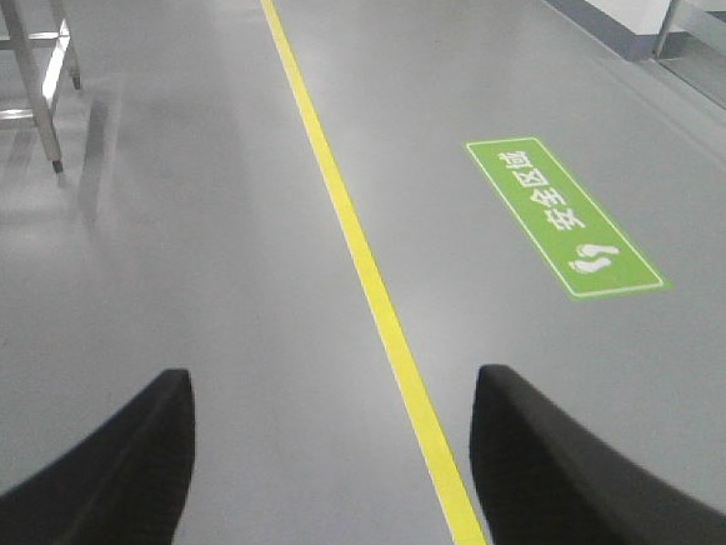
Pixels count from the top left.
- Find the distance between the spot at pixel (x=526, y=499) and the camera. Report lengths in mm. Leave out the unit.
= 114
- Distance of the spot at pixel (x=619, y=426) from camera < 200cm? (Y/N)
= Y
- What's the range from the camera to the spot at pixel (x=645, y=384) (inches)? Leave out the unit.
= 54.7
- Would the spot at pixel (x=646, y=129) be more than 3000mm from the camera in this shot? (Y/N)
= N
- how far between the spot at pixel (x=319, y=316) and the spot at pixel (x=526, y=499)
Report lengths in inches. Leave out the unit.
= 53.4
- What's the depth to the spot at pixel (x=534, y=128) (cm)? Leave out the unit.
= 222.1
